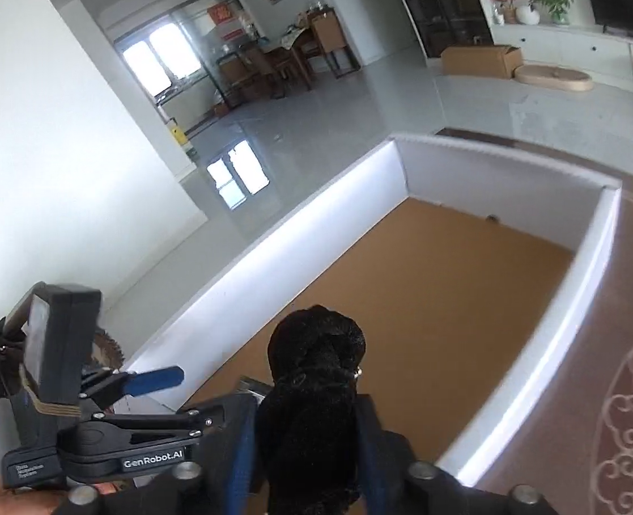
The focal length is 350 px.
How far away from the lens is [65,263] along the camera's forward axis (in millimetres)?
1584

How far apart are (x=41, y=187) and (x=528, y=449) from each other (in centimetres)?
206.7

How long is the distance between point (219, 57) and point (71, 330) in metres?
5.557

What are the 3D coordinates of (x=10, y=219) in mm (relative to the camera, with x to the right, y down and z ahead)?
(-1594, -290, 1311)

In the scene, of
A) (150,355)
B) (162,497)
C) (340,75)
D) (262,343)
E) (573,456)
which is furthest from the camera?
(340,75)

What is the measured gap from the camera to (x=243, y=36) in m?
4.569

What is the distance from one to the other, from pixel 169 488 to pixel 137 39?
5.558 meters

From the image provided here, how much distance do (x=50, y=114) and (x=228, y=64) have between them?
3.628 m

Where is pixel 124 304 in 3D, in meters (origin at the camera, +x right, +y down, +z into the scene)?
(-1.144, 0.245, 1.844)

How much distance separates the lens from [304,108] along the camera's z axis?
3272 millimetres

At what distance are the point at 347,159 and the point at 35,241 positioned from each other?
184.9 centimetres

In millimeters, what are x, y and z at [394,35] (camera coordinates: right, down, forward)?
(1025, -2940, 3813)

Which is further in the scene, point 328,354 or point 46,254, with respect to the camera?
point 46,254

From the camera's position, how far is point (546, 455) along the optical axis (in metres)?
0.199

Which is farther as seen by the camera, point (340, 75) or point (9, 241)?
point (340, 75)

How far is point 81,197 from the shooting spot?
1.560 metres

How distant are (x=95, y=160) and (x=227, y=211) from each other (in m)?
0.882

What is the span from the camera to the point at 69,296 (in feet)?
0.468

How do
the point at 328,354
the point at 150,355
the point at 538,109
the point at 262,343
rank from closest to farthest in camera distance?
the point at 328,354 → the point at 150,355 → the point at 262,343 → the point at 538,109

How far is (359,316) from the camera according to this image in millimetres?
392

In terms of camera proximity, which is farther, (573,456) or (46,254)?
(46,254)

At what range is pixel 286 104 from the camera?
12.220 feet

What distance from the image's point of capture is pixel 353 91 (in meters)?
3.141
